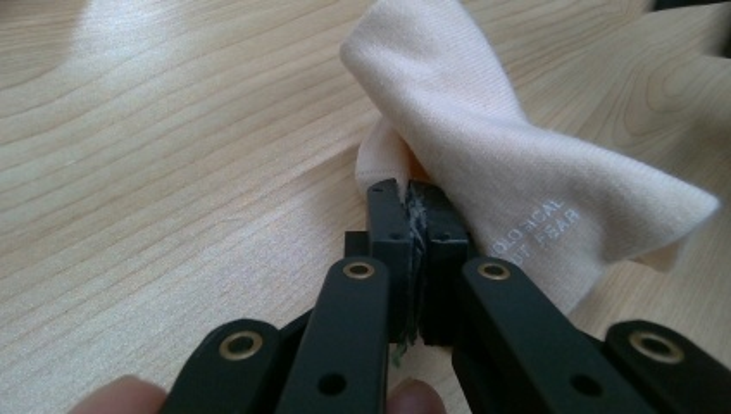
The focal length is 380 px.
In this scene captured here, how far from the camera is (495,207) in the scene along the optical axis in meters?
0.092

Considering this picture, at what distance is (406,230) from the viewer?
8.2cm

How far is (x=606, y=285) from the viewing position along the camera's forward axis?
127mm

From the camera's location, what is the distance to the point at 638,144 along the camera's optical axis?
17.2 centimetres

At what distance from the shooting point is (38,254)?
0.288 feet

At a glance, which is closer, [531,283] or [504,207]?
[531,283]

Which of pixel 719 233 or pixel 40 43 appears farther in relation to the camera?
pixel 719 233

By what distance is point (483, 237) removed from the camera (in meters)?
0.093

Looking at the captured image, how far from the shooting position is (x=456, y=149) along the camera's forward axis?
3.59 inches

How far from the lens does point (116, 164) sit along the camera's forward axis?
10.3cm

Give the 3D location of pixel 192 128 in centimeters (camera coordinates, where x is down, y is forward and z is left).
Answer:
(-2.4, 11.5, 5.3)

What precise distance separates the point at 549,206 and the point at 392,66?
55 millimetres

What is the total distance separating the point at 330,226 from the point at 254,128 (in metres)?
0.041

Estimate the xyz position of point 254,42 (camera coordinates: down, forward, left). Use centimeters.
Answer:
(-6.1, 13.9, 4.1)

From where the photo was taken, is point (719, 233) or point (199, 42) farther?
point (719, 233)

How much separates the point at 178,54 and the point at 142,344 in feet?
0.309

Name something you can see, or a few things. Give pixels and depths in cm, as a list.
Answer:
- cloth (483,145): 9.0 cm

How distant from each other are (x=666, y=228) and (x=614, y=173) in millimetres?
18
